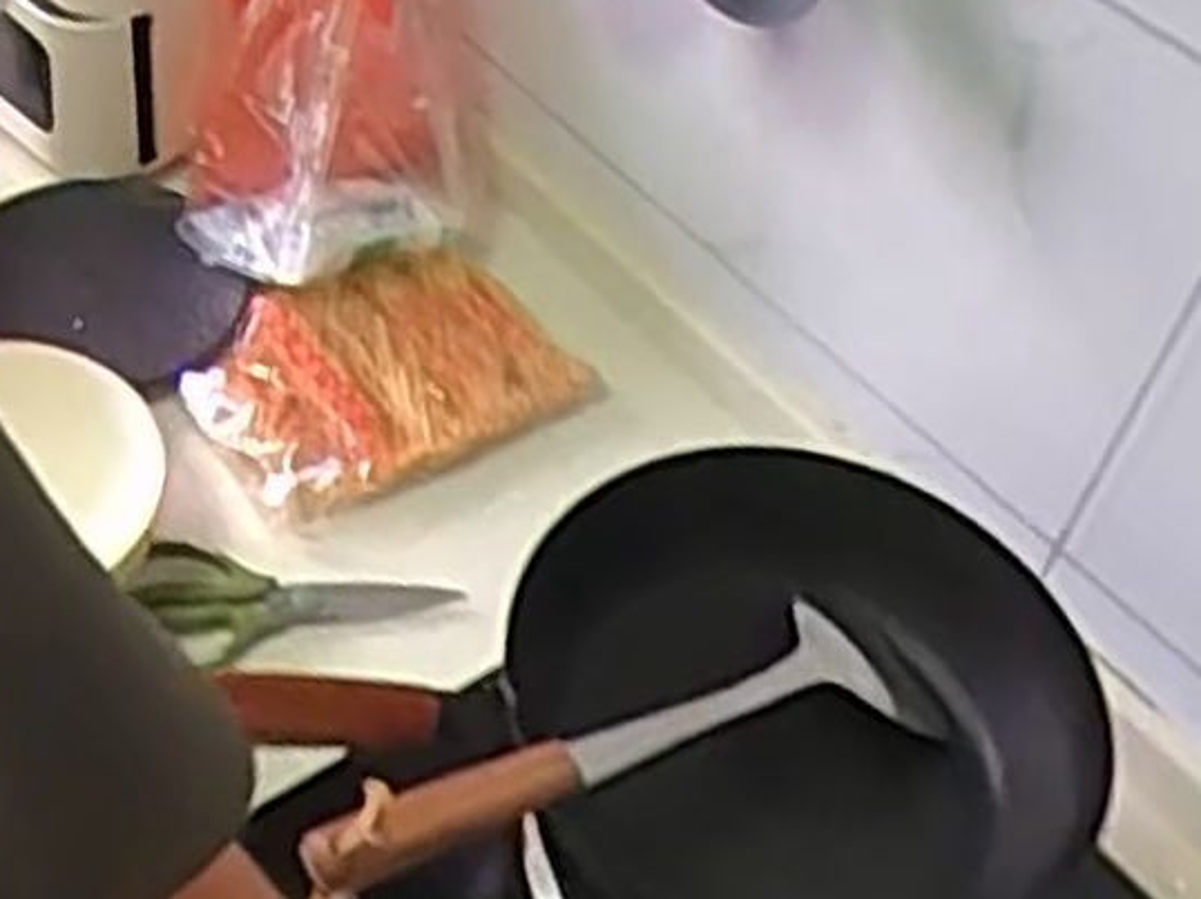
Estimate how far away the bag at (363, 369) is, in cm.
117.9
